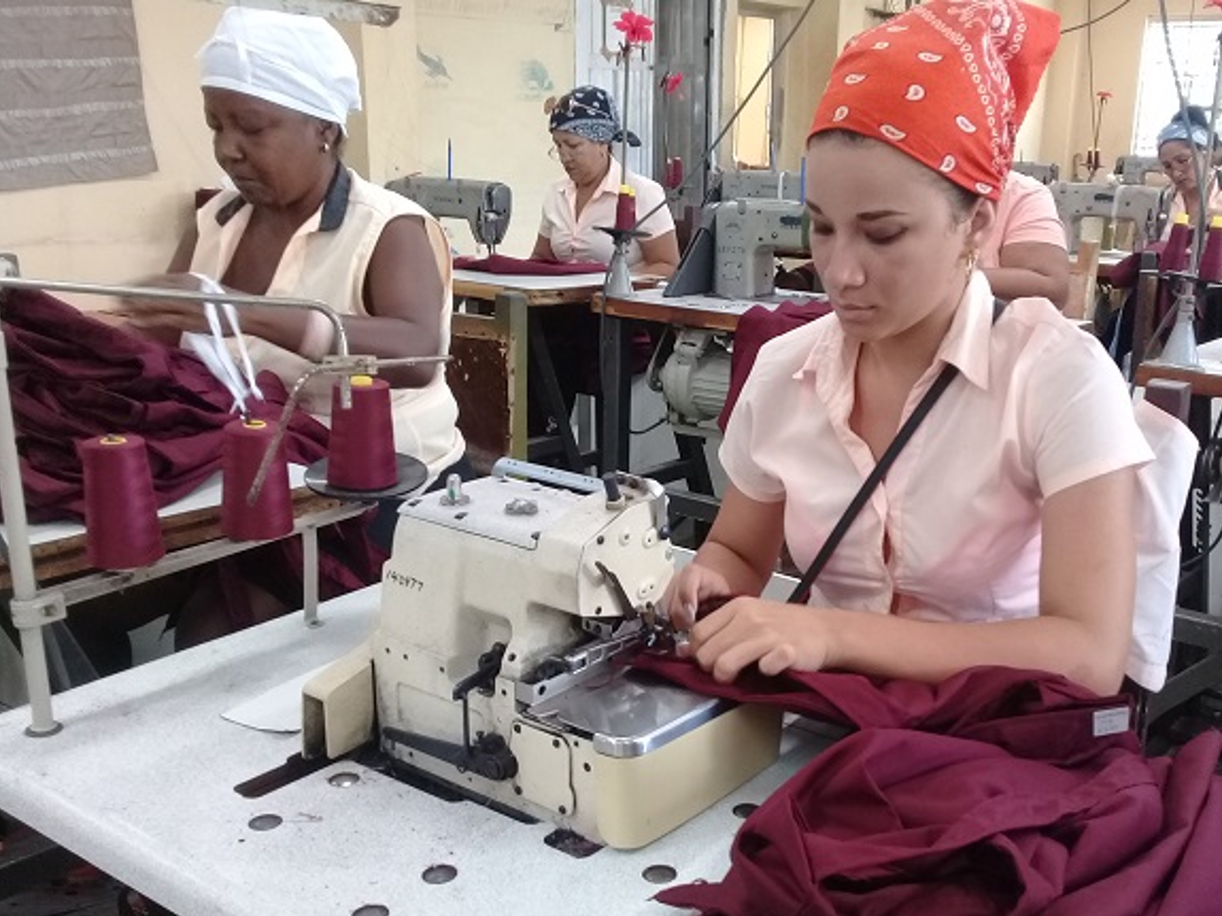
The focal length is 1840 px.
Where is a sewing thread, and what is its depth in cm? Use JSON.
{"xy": [120, 504], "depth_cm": 159.7}
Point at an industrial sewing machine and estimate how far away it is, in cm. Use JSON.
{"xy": [536, 664], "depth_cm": 137.2}
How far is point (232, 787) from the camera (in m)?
1.38
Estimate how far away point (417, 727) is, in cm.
141.2
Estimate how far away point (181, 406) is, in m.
1.94
